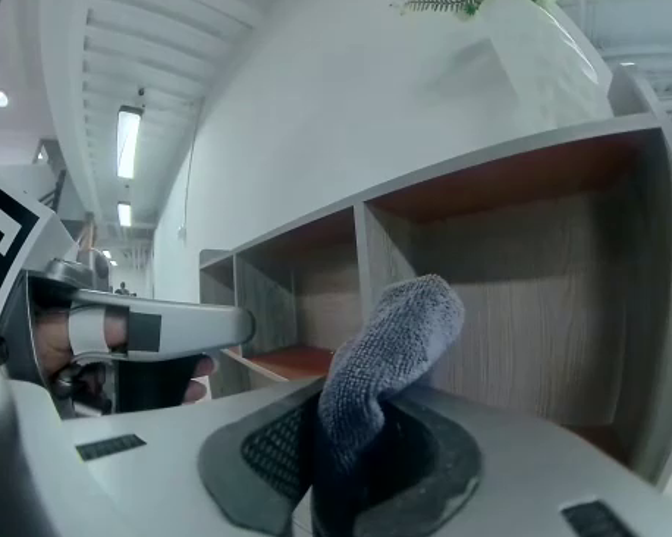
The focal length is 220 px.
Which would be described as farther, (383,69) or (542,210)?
(383,69)

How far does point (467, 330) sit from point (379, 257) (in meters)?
0.166

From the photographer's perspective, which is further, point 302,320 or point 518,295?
point 302,320

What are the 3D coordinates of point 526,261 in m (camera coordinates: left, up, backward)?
(-0.219, 0.007, -0.206)

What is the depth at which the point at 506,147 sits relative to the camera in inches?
4.47

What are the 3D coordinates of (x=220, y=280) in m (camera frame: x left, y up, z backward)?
(0.341, -0.038, -0.619)

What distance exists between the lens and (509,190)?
0.165 metres

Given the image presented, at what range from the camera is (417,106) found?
28.7 cm

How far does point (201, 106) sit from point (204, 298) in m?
1.822

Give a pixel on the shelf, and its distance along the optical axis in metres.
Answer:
(521,272), 0.210 metres

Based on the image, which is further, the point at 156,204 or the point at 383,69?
the point at 156,204

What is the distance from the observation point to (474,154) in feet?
0.427

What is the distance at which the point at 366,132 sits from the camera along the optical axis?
0.354 meters

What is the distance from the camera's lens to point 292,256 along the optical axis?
465mm

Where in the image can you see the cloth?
(383,352)

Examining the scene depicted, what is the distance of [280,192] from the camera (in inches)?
20.61

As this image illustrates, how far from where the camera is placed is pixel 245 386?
0.643 metres

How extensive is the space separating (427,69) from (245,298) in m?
0.513

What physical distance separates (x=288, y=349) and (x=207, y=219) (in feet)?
2.698
